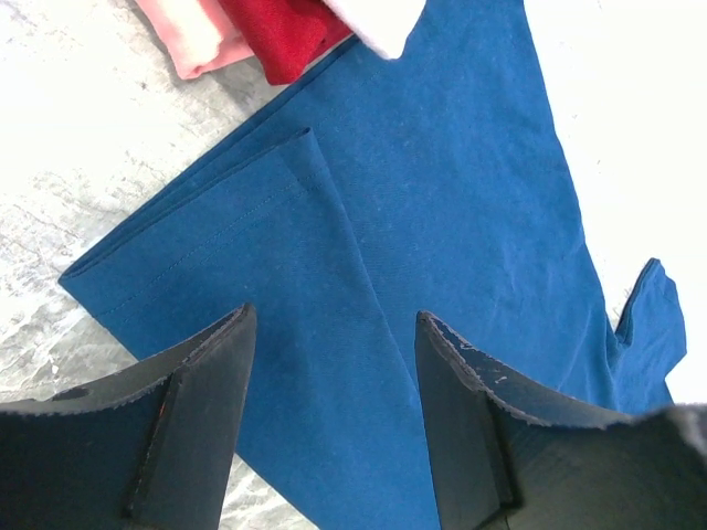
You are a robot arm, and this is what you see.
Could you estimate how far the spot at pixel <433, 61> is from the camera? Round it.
26 cm
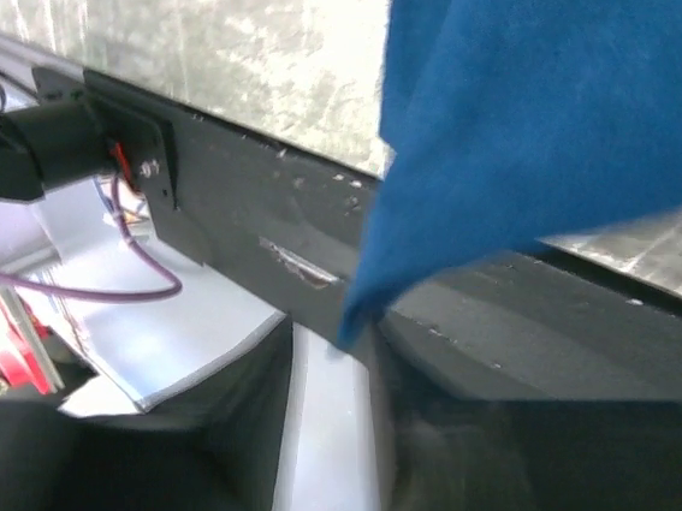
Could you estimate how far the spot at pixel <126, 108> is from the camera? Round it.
34 cm
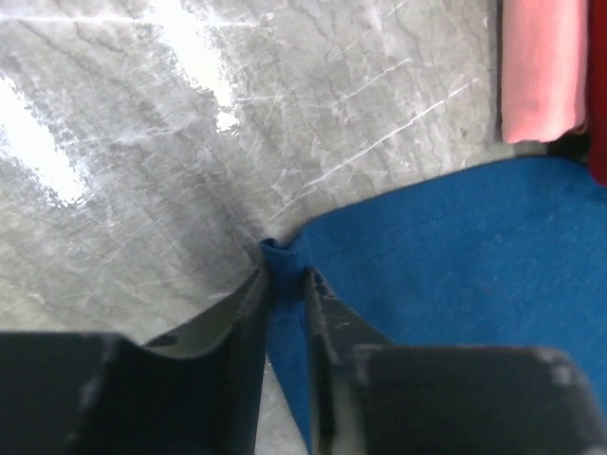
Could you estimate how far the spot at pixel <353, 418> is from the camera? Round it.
3 cm
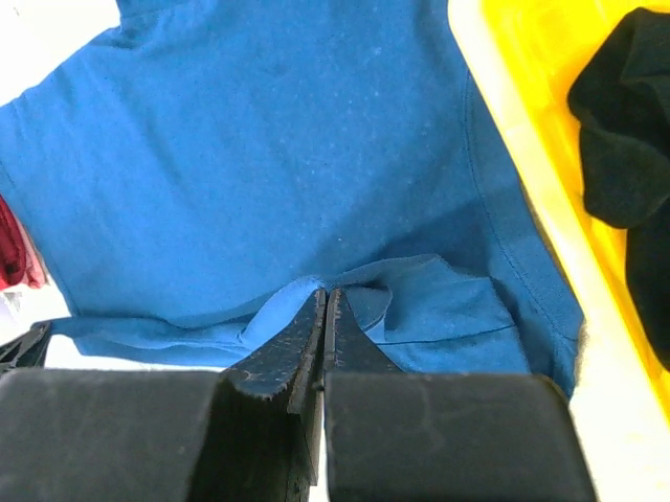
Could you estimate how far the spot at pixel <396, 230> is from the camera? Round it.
27 cm
